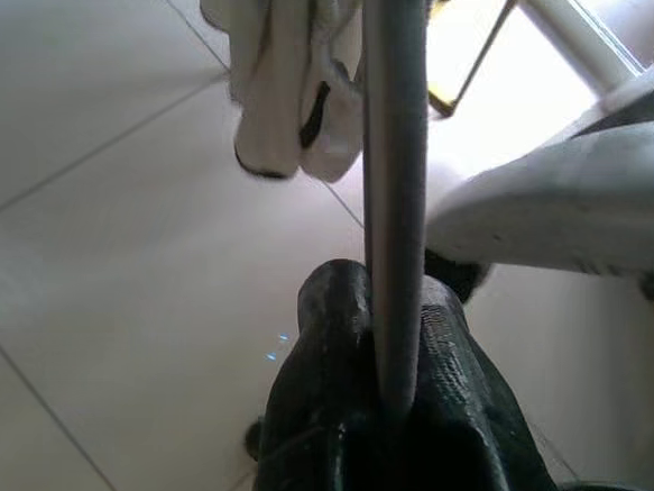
Query: Depth reading at the surface at x=599, y=390 in inches? Reply in plain English.
Result: The surface at x=599, y=390 sits about 34.9 inches away.
Query: How much farther away does the surface at x=601, y=392 sit than the surface at x=500, y=261 in inches? Reply in plain English.
Result: Roughly 19.7 inches farther from the camera.
Query: I'd like the distance from the camera to the surface at x=86, y=33. Report lengths in inches. Reply in plain English.
Result: Maybe 35.3 inches.
Query: Need depth of the surface at x=572, y=406 from the camera. Report lengths in inches. Reply in plain English.
Result: Its depth is about 34.2 inches.
Query: I'd like the distance from the camera to the surface at x=66, y=21. Report lengths in inches. Reply in plain English.
Result: That's 35.2 inches.
Query: Estimate depth: the surface at x=633, y=449. Report lengths in inches. Reply in plain English.
Result: Close to 34.0 inches.
